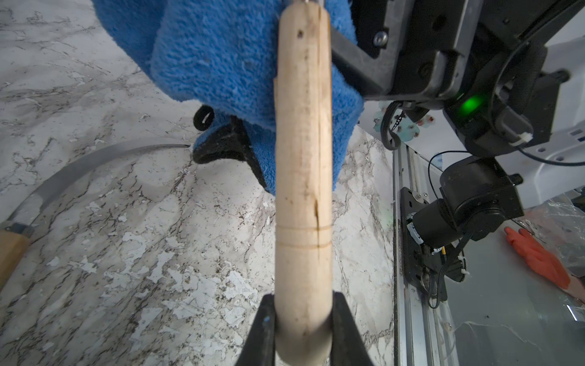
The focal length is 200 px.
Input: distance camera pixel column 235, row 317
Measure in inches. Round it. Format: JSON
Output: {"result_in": 7}
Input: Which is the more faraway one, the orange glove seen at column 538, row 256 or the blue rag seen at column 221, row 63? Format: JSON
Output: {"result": "orange glove"}
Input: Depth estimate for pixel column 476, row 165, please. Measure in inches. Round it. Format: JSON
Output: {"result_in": 11}
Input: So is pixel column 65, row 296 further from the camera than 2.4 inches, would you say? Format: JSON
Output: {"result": true}
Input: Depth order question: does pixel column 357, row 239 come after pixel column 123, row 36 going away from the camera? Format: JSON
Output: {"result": true}
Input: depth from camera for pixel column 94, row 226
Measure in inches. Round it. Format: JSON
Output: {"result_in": 7}
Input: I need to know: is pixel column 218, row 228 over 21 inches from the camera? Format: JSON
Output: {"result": false}
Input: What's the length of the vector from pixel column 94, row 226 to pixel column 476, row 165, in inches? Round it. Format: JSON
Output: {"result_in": 17}
